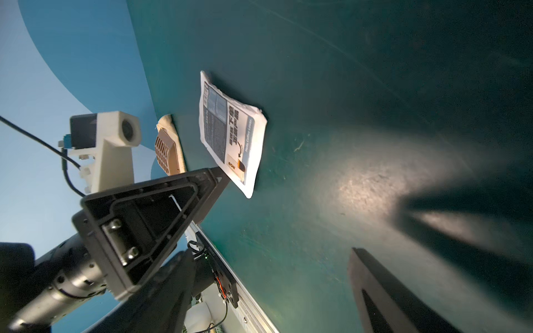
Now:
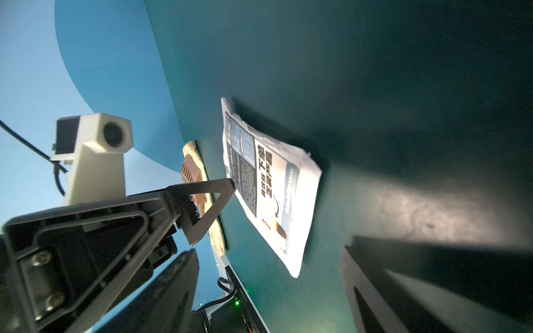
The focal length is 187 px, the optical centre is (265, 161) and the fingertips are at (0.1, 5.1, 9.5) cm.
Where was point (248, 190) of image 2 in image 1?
[219, 142]
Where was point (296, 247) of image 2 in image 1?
[251, 177]
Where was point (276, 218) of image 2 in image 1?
[239, 157]
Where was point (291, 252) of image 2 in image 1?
[247, 182]
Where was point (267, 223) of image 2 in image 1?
[232, 164]
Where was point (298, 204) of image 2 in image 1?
[253, 143]
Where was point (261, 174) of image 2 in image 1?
[230, 127]
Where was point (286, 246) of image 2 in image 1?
[244, 178]
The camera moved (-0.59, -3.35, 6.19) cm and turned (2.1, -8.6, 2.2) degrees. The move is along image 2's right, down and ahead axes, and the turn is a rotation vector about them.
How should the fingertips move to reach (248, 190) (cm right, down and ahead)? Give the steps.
In image 1: (219, 142)
Lens distortion: small, but non-square pixels can throw off triangulation
Estimated depth ~ 16.2 cm
Right of the camera = (x - centre x) * depth / focal length = (248 - 265) * 16.2 / 187 = -1.5 cm
Down from the camera = (y - centre y) * depth / focal length = (190 - 161) * 16.2 / 187 = 2.5 cm
Offset = (right, down, depth) - fingertips = (-1.5, 2.5, 16.2) - (0.1, 5.1, 9.5) = (-1.6, -2.6, 6.7) cm
If I closed now, would that point be between the fingertips? no
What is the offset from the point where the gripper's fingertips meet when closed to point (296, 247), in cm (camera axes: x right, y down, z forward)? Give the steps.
In image 1: (251, 177)
Lens distortion: small
Without the rotation = (251, 177) rotated by (-2.1, 8.6, -2.2) degrees = (280, 184)
Disparity in y = 184 - 247 = -63 px
Pixels from centre = 184 - 161 = 23 px
Depth = (focal length * move down - pixels from centre * move ahead) / disparity = (187 * (-3.35) - 23 * 6.19) / (-63) = (-626.45 - 142.37) / (-63) = -768.82 / (-63) = 12.2 cm
Right of the camera ~ 2.0 cm
Down from the camera ~ 5.3 cm
Offset = (right, down, depth) - fingertips = (2.0, 5.3, 12.2) - (0.1, 5.1, 9.5) = (1.9, 0.2, 2.7) cm
If I closed now, would that point be between the fingertips? no
